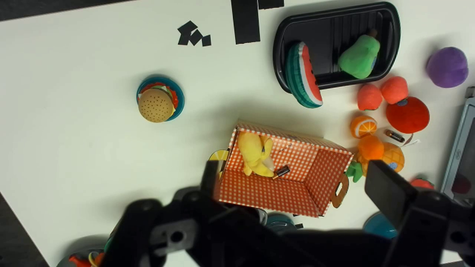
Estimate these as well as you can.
Q1. In terms of depth, which comes first from the camera: the box at (297,194) or the yellow plush at (254,144)?
A1. the yellow plush

Q2. width of the toy burger at (160,97) (cm)?
A2. about 9.4 centimeters

Q3. For the log: distance between the tray at (328,30) and the yellow plush at (254,144) (cm)?
A3. about 27.6 centimeters

